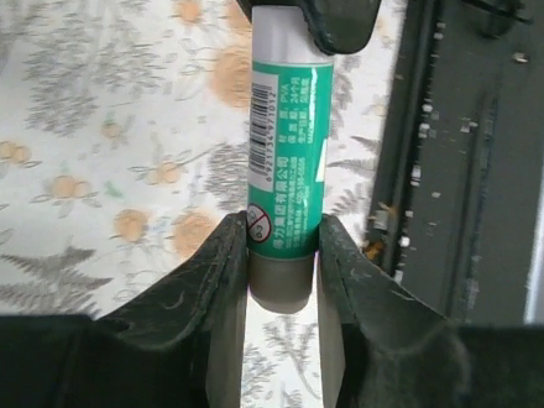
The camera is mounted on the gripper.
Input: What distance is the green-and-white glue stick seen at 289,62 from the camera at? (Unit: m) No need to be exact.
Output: Roughly 0.12 m
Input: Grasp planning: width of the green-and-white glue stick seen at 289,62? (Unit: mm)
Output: Roughly 18 mm
